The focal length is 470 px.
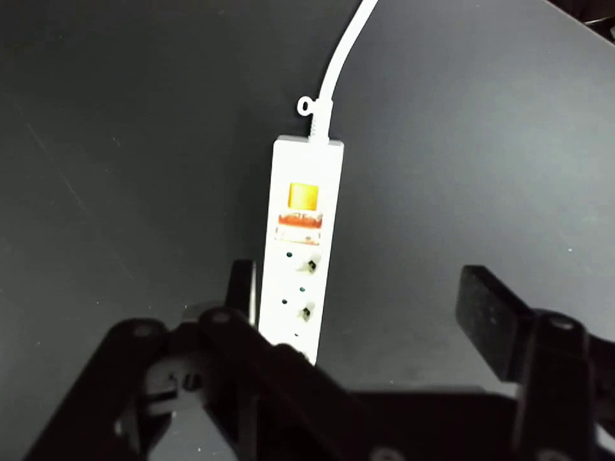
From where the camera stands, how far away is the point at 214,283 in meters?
0.417

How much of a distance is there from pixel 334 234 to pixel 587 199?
0.190 m

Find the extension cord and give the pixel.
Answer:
[300,250]

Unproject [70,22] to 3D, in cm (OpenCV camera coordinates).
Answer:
(-18.6, -16.4, 35.7)

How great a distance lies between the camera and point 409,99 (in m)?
0.355

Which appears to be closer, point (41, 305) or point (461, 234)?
point (461, 234)

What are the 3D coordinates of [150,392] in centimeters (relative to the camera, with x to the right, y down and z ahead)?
(-3.5, 3.6, 10.1)

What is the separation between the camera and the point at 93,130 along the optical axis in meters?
0.382

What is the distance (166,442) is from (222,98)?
1.149ft

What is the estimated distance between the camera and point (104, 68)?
1.200 feet

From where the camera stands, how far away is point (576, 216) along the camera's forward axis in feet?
1.225

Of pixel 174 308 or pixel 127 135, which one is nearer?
pixel 127 135

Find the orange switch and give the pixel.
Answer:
(302, 196)

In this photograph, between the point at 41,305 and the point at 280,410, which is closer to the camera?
the point at 280,410

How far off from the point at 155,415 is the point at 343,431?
57 millimetres

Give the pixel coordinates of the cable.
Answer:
(341, 56)

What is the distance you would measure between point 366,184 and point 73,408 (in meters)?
0.314

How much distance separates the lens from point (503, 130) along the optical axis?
1.172ft

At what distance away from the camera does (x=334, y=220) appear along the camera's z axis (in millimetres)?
388

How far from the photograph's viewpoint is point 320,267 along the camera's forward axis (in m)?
0.370
